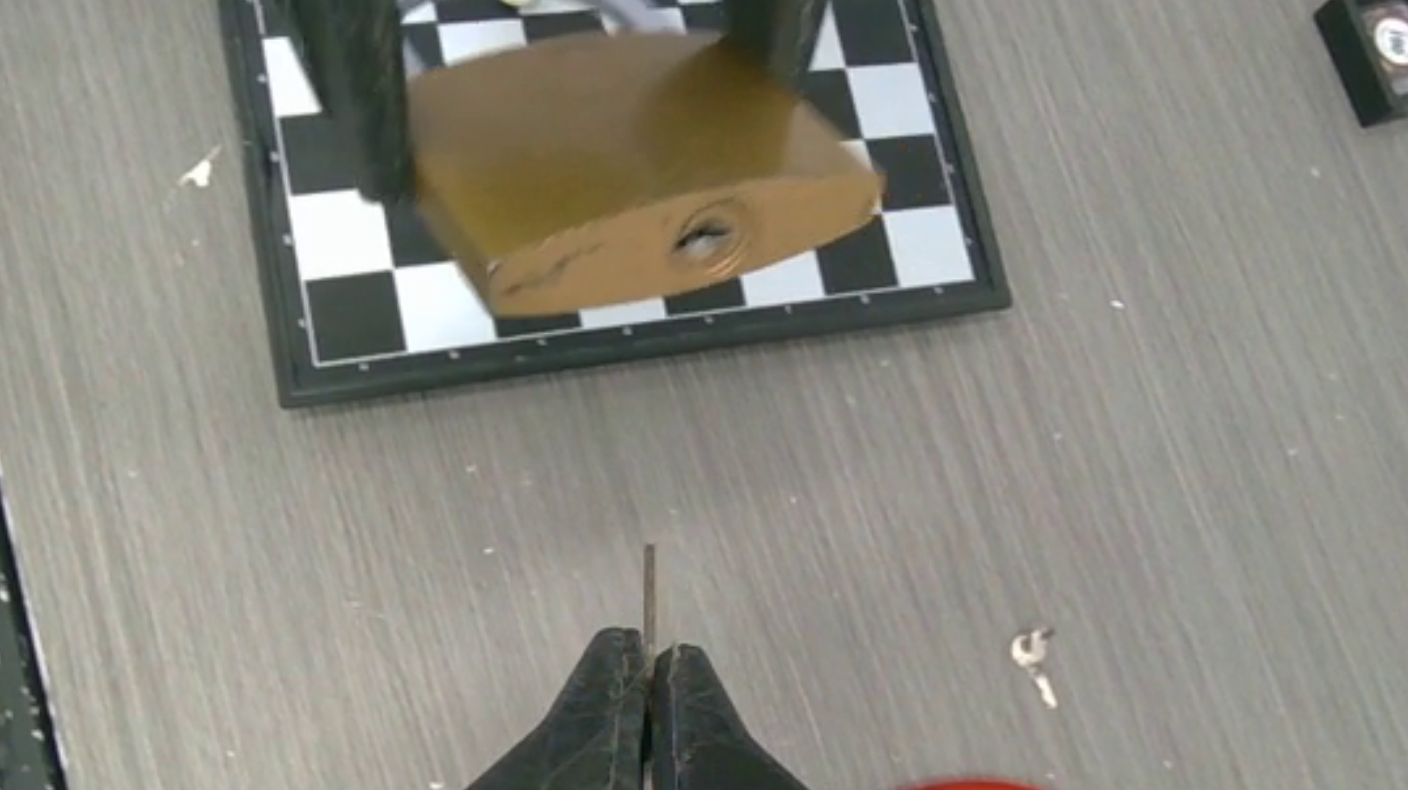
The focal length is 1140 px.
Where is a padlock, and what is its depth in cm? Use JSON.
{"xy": [632, 173], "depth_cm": 16.5}
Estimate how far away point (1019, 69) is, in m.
0.553
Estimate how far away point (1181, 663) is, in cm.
51.3
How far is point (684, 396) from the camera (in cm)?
48.9
